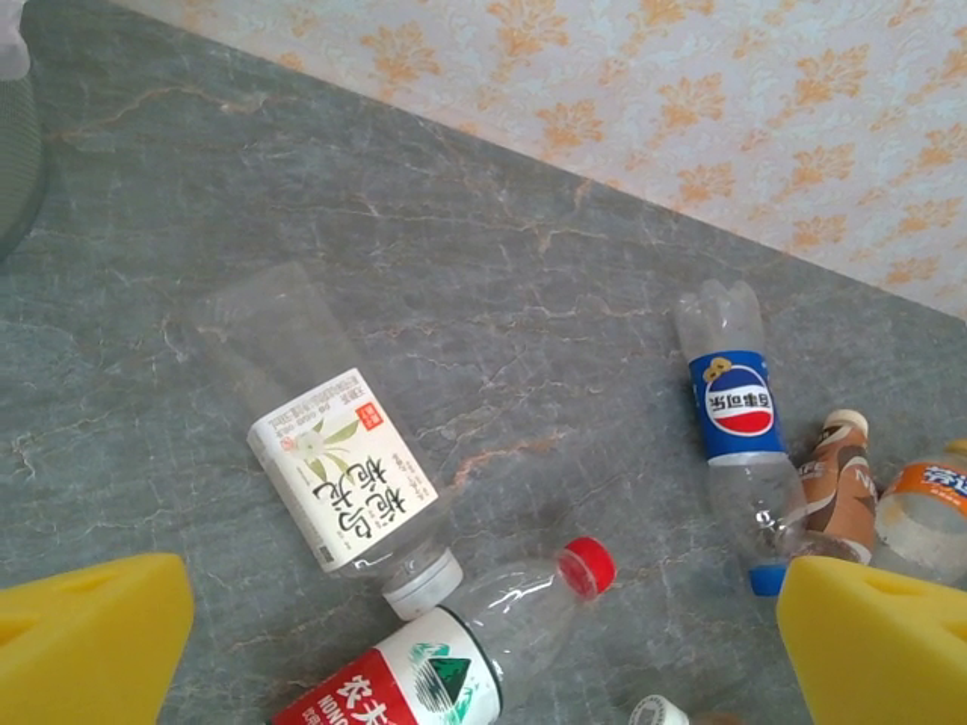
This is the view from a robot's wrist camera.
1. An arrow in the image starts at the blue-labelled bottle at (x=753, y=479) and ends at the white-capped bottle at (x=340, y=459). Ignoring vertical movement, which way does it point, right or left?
left
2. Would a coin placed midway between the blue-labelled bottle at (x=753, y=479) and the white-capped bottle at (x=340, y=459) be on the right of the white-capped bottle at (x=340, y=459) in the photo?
yes
